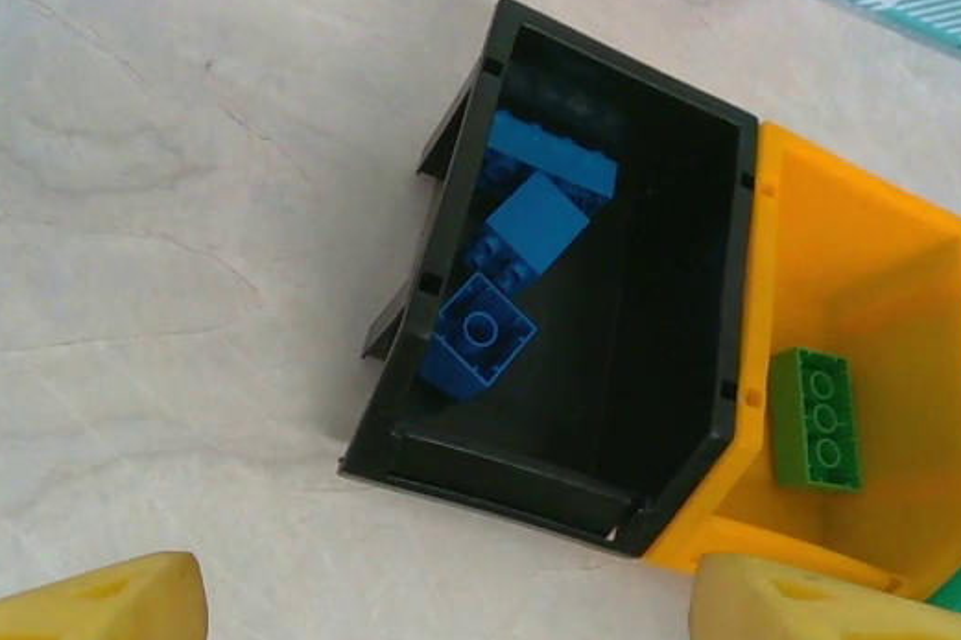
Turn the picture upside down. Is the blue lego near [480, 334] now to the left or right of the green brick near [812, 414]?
Right

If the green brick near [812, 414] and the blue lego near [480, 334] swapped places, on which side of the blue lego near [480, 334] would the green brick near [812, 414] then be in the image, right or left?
Left

